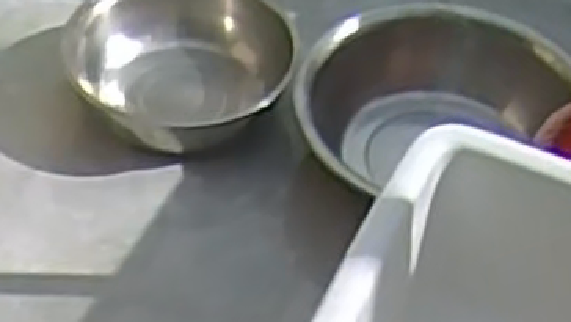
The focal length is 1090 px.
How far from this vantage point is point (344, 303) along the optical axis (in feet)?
2.672

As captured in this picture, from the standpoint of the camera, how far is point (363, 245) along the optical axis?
0.869 meters

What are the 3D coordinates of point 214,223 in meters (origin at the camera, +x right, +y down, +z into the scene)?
(-0.099, 0.088, 1.548)

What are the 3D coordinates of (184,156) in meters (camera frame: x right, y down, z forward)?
(-0.140, -0.007, 1.544)

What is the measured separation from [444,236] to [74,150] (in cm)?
69.8

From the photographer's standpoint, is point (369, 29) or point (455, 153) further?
point (369, 29)

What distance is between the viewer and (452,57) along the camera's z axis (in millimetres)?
1629

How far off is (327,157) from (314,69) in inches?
8.76

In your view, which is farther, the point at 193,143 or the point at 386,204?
the point at 193,143

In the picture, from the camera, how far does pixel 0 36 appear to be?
1.726 m

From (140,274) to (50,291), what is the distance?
4.51 inches

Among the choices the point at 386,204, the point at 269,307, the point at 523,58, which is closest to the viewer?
the point at 386,204

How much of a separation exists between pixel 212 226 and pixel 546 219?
25.94 inches

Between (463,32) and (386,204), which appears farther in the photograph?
(463,32)

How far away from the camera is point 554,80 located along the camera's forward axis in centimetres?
159.6

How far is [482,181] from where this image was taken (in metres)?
0.977

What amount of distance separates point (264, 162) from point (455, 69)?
329 mm

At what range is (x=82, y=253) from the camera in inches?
56.54

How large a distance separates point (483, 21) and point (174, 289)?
609 millimetres

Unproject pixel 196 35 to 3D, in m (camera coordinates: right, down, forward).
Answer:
(-0.136, -0.193, 1.699)

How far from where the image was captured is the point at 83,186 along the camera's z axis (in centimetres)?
152.3

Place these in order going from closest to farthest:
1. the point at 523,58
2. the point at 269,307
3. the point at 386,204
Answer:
the point at 386,204 < the point at 269,307 < the point at 523,58

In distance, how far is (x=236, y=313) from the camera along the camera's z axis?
4.676 ft
